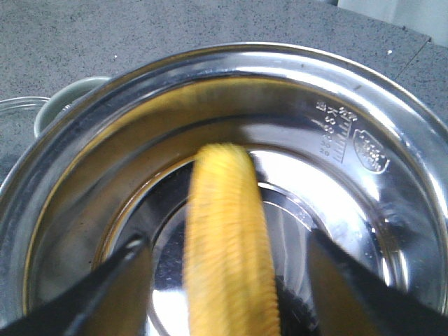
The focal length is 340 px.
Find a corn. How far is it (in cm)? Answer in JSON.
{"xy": [229, 281], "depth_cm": 17.1}
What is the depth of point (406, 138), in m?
0.175
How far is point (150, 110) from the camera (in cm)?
22.2
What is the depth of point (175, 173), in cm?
25.2
